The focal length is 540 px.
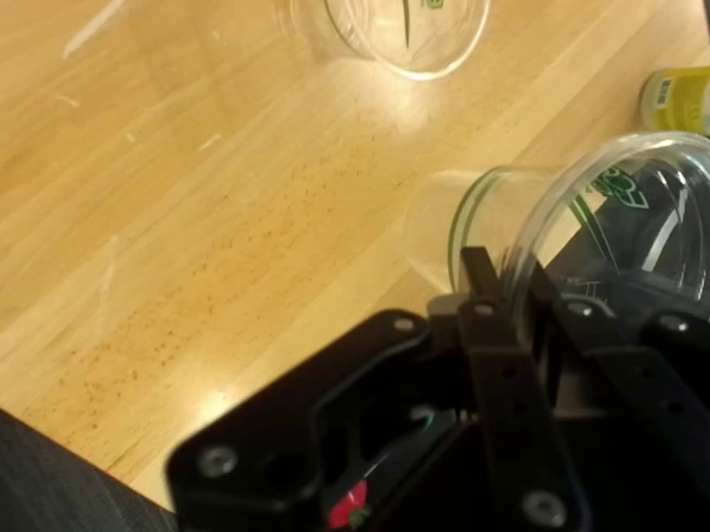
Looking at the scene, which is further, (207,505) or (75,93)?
(75,93)

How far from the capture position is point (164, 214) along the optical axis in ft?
1.125

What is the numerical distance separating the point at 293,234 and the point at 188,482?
0.311 metres

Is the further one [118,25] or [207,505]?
[118,25]

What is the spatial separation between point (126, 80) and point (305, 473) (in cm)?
30.0

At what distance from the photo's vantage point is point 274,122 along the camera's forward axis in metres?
0.363

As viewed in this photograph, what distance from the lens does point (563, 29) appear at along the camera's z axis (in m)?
0.468

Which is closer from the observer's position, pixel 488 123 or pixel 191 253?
pixel 191 253

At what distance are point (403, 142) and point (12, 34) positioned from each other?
24.2 cm

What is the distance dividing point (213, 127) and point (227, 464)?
0.296 metres

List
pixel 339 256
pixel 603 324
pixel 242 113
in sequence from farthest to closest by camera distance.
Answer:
pixel 339 256, pixel 242 113, pixel 603 324

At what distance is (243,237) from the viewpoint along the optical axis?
0.368 m

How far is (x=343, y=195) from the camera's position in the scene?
39.7 cm

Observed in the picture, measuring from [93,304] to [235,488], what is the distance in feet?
0.956

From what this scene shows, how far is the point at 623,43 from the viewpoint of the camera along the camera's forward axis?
19.97 inches

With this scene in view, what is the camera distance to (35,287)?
1.048 feet

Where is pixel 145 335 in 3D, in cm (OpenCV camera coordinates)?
(-13.0, 4.3, 35.1)

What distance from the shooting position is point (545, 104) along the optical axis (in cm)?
47.4

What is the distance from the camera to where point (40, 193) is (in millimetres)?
312

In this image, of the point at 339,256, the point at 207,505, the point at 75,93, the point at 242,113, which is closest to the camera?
the point at 207,505

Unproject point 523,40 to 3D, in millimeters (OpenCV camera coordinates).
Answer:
(143, -191, 448)

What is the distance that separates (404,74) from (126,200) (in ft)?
0.692

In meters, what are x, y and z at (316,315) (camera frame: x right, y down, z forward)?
(-0.028, 0.037, 0.406)
